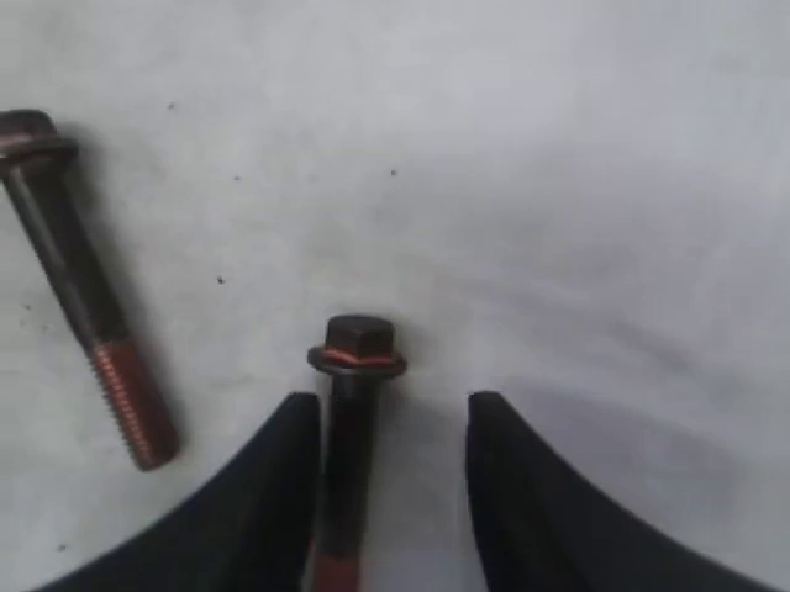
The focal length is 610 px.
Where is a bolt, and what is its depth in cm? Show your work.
Pixel: (37, 154)
Edge pixels: (20, 109), (145, 470)
Apparent size = √((145 − 20)² + (470 − 109)²) = 382 px
Actual size ≈ 7.6 cm
Distance = focal length × actual size ÷ apparent size = 610 × 7.6 ÷ 382 = 12.1 cm
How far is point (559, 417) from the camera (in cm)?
13.8
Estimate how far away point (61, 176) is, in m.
0.126
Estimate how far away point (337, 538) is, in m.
0.126
